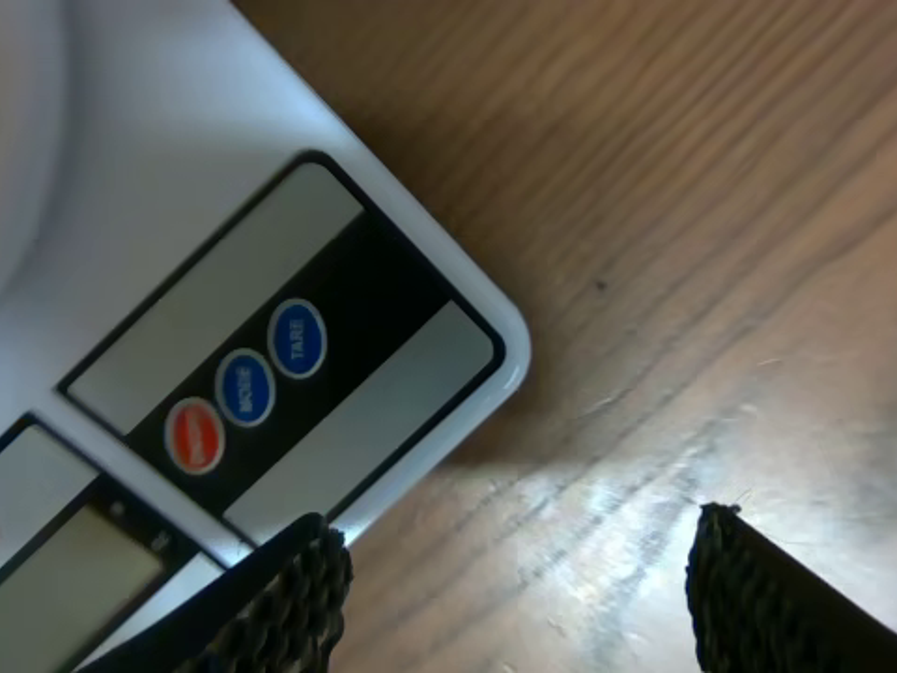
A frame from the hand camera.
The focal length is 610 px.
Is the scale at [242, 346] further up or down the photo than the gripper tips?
In the photo, the scale at [242, 346] appears further up.
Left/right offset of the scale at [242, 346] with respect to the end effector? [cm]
Around 5 centimeters to the left.
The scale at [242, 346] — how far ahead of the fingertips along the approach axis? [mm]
It's 32 millimeters.
